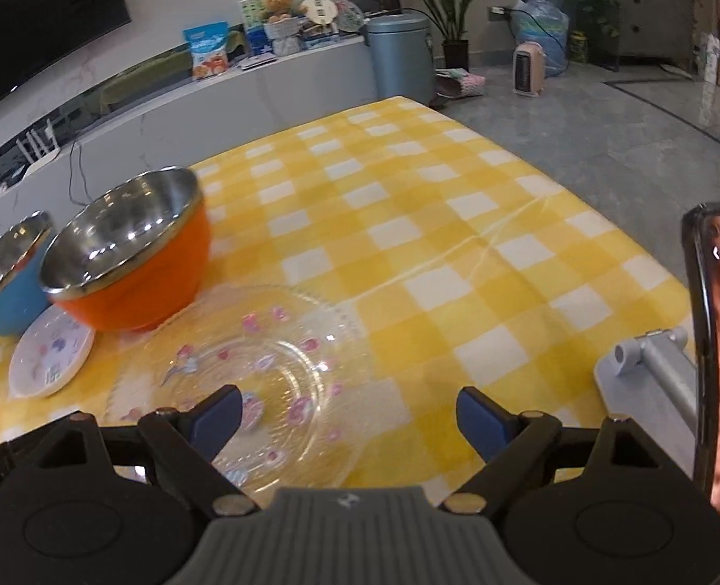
How far is it from the spot at x=367, y=85 over to the spot at x=582, y=124? Report lengths in mm. Best guess: 850 millimetres.
Estimate depth: the spot at x=266, y=420. Report lengths in mm. Roughly 173 millimetres.
Am I right that the spot at x=582, y=124 is closer to the camera than the spot at x=346, y=236, or not? (yes/no) no
